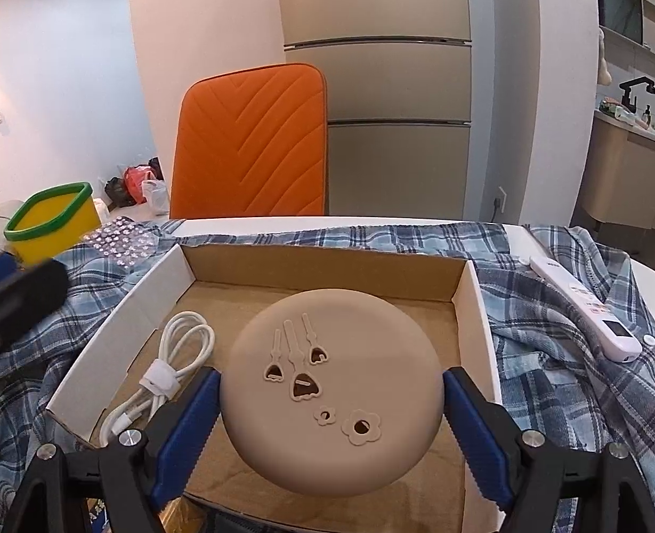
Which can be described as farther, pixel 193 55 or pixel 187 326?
pixel 193 55

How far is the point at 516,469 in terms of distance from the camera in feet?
0.193

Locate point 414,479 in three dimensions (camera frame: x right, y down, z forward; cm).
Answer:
(4.4, 10.7, 13.6)

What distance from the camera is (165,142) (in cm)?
153.2

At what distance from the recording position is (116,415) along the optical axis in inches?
6.22

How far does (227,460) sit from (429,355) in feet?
0.415

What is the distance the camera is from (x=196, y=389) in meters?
0.097

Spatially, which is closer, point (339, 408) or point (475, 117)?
point (339, 408)

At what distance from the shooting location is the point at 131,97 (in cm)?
250.4

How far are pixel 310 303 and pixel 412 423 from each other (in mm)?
59

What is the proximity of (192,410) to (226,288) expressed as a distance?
0.194 metres

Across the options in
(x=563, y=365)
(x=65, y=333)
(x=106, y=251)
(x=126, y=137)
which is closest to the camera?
(x=563, y=365)

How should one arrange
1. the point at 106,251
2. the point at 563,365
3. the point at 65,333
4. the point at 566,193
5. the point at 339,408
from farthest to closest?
the point at 566,193, the point at 106,251, the point at 65,333, the point at 563,365, the point at 339,408

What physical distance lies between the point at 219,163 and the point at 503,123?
1.143m

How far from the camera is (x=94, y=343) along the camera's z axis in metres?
0.176

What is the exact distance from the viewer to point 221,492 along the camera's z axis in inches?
5.37

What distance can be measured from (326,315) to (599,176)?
1.342m

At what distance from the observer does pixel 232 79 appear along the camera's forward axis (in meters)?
0.514

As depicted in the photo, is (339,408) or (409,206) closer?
(339,408)

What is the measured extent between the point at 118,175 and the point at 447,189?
300.0 cm

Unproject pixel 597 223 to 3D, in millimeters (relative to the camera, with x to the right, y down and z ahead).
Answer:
(1420, -247, 1286)

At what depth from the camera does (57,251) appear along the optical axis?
28.8cm

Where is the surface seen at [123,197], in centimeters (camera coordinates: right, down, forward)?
(-182.0, -63.8, 247.3)
